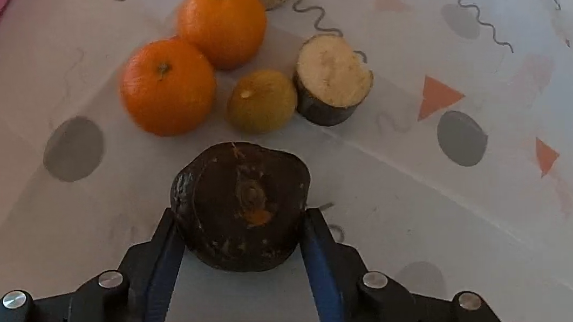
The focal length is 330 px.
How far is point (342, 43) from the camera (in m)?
0.13
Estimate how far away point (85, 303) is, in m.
0.07
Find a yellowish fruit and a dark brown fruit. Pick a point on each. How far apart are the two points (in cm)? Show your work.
Yellowish fruit: pixel (261, 100), depth ≈ 13.0 cm
Dark brown fruit: pixel (242, 206), depth ≈ 10.5 cm
Difference across the image ≈ 3.7 cm
Depth difference = 13.0 − 10.5 = 2.5 cm
Straight-line distance = √(difference across the image² + depth difference²) = √(3.7² + 2.5²) = 4.5 cm
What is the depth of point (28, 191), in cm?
13.1
